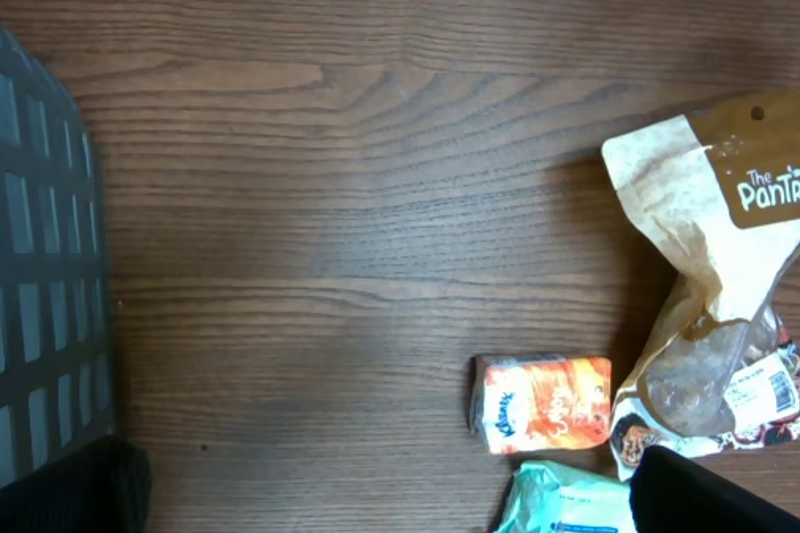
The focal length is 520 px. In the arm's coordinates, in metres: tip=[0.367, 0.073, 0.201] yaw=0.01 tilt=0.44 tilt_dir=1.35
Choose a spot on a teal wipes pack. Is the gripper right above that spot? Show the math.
Teal wipes pack: pixel (565, 530)
Where the gripper would land: (346, 334)
Gap right in the picture ≈ 0.126 m
Gap up in the picture ≈ -0.111 m
Picture right, in the arm's axes = (cos(yaw), sin(yaw)) = (cos(0.01), sin(0.01)) = (1.000, 0.010)
Picture up, in the arm's axes = (-sin(yaw), cos(yaw)) = (-0.010, 1.000)
Move = gap right · picture right + gap up · picture up = 0.126 · (1.000, 0.010) + (-0.111) · (-0.010, 1.000) = (0.127, -0.110) m
New position = tip + move = (0.367, 0.073) + (0.127, -0.110) = (0.494, -0.037) m
Length of the move = √(0.127² + (-0.110)²) = 0.168 m
Lined up (within 0.02 m)? 0.168 ≥ 0.02, so no
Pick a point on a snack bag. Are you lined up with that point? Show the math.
Snack bag: pixel (729, 174)
Where the gripper would land: (346, 334)
Gap right in the picture ≈ 0.183 m
Gap up in the picture ≈ 0.086 m
Picture right, in the arm's axes = (cos(yaw), sin(yaw)) = (cos(0.01), sin(0.01)) = (1.000, 0.010)
Picture up, in the arm's axes = (-sin(yaw), cos(yaw)) = (-0.010, 1.000)
Move = gap right · picture right + gap up · picture up = 0.183 · (1.000, 0.010) + 0.086 · (-0.010, 1.000) = (0.182, 0.088) m
New position = tip + move = (0.367, 0.073) + (0.182, 0.088) = (0.549, 0.161) m
Length of the move = √(0.182² + 0.088²) = 0.202 m
Lined up (within 0.02 m)? 0.202 ≥ 0.02, so no
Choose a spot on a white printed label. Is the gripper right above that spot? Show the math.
White printed label: pixel (761, 396)
Where the gripper would land: (346, 334)
Gap right in the picture ≈ 0.247 m
Gap up in the picture ≈ -0.034 m
Picture right, in the arm's axes = (cos(yaw), sin(yaw)) = (cos(0.01), sin(0.01)) = (1.000, 0.010)
Picture up, in the arm's axes = (-sin(yaw), cos(yaw)) = (-0.010, 1.000)
Move = gap right · picture right + gap up · picture up = 0.247 · (1.000, 0.010) + (-0.034) · (-0.010, 1.000) = (0.247, -0.032) m
New position = tip + move = (0.367, 0.073) + (0.247, -0.032) = (0.614, 0.041) m
Length of the move = √(0.247² + (-0.032)²) = 0.249 m
Lined up (within 0.02 m)? 0.249 ≥ 0.02, so no
